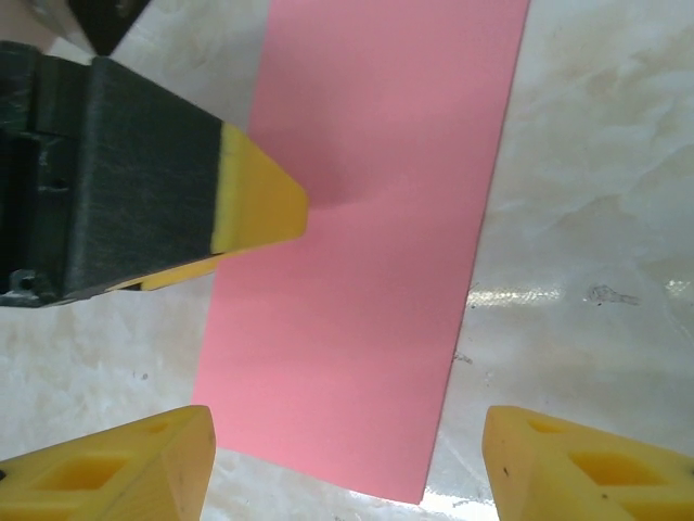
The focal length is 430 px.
From this vantage point, how far off is the spot at (275, 98) (centimetres)?
20

Checking: how far is the spot at (37, 181) from my camera right now (centimetres)?
10

Length of the straight line joining the spot at (275, 98) and the spot at (37, 181) (centimetres)?
13

